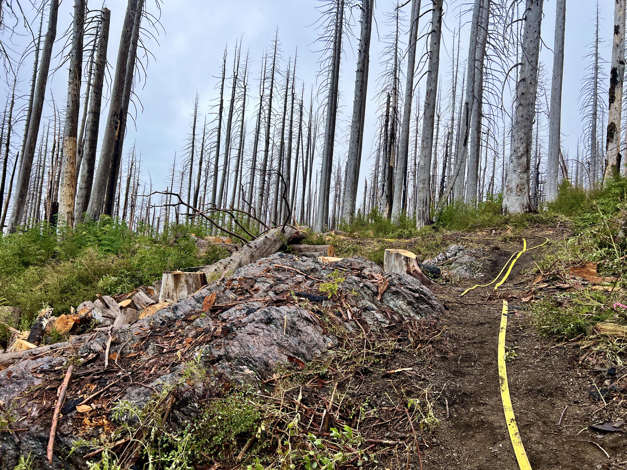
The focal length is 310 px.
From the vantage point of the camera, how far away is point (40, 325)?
4.26 m

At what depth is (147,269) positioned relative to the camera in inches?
235

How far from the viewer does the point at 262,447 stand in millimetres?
2229

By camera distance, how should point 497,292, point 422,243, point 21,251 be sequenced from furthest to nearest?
point 422,243
point 21,251
point 497,292

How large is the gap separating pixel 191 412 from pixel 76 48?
1098 centimetres

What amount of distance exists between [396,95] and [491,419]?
18.1 meters

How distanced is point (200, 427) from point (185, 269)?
4450 millimetres

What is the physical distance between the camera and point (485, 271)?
6773 millimetres

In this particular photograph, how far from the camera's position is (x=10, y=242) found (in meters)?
7.50

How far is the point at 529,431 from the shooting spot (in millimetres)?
2312

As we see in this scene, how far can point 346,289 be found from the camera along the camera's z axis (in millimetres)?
4250

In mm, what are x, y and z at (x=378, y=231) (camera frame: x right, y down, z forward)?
(2607, -149, 12523)

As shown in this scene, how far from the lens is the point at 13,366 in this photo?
2.82 meters

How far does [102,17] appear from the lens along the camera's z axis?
948 cm

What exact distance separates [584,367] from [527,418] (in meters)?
1.00

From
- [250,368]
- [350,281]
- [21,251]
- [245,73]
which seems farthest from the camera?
[245,73]

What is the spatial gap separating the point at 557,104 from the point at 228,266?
58.2 feet

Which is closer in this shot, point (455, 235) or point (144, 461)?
point (144, 461)

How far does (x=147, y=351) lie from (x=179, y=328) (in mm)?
389

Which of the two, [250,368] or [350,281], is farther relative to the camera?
[350,281]

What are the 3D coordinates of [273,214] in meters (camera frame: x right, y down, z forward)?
(-4.00, -2.06, 31.48)

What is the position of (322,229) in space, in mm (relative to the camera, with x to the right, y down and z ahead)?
(455, -285, 15812)

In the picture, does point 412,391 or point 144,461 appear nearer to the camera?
point 144,461
